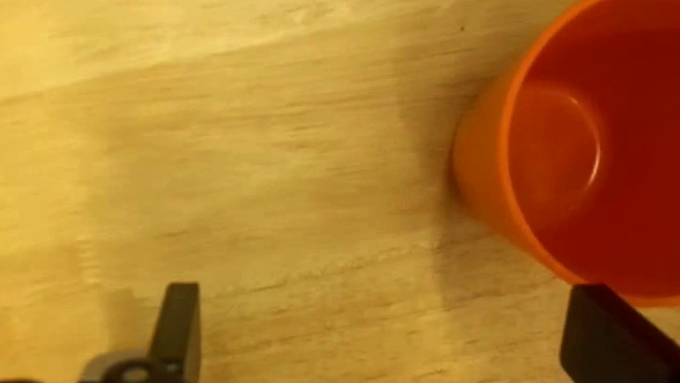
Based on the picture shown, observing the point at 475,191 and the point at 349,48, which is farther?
the point at 349,48

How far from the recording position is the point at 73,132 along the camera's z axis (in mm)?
237

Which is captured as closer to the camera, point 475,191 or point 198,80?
point 475,191

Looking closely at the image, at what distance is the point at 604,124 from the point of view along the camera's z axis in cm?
25.2

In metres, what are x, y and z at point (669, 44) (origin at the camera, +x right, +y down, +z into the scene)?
(0.088, -0.039, 0.199)

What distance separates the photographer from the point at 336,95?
0.805ft

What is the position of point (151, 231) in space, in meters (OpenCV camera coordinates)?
(-0.068, 0.014, 0.240)

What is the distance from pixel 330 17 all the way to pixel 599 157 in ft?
0.350

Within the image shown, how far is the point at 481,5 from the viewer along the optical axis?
249mm

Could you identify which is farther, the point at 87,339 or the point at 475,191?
the point at 87,339

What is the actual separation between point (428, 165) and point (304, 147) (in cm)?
4.5

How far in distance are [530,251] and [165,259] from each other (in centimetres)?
12.8

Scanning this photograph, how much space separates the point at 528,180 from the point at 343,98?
0.072 m

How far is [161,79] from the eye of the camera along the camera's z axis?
239 mm

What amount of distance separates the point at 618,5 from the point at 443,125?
0.079 metres

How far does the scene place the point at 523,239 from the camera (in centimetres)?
17.0

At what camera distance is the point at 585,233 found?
239mm

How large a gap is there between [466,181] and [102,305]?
0.134 m

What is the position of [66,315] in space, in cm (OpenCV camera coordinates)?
(-10.0, 4.5, 23.7)

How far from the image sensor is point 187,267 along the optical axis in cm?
24.1

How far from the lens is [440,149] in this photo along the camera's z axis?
249 millimetres
